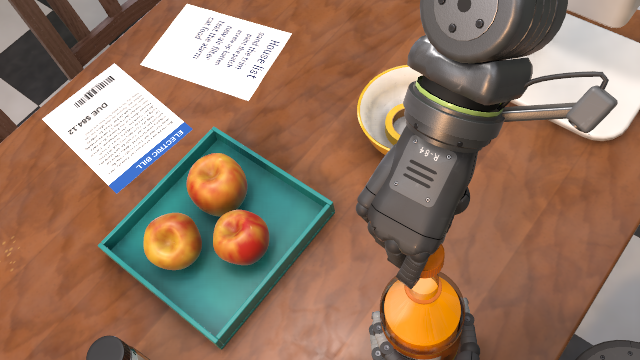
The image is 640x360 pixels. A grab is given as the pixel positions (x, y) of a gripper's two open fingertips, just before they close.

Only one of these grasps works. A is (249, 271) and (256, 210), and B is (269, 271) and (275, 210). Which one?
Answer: A

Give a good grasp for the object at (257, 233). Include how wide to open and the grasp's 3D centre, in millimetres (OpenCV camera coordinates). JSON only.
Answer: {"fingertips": [[210, 259], [274, 222]], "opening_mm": 88, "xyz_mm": [-93, 73, 739]}

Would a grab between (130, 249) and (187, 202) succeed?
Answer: No

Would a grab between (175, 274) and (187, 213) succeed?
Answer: Yes

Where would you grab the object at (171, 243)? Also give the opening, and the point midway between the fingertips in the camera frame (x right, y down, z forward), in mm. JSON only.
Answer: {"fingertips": [[143, 267], [203, 220]], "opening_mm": 90, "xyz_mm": [-177, 77, 743]}

